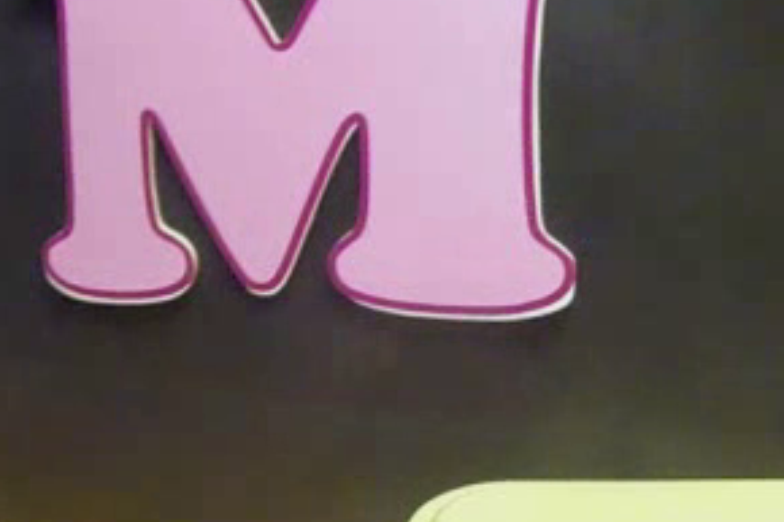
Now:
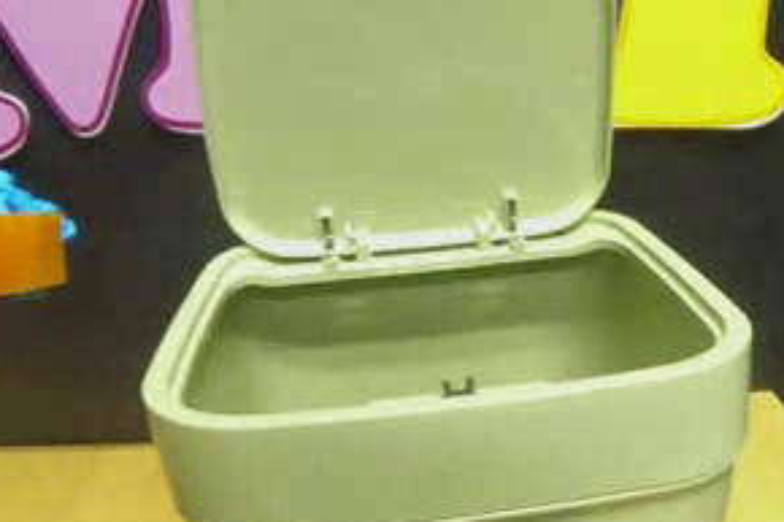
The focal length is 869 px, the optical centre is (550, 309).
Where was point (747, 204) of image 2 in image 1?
out of view
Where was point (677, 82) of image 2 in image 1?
out of view
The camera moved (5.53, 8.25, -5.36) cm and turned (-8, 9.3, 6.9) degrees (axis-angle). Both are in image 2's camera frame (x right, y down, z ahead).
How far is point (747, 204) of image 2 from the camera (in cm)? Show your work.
Same point in image 1: out of view, so can't triangulate
Estimated depth ≈ 67.2 cm
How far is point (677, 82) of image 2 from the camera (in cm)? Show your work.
Same point in image 1: out of view, so can't triangulate
Estimated depth ≈ 60.5 cm
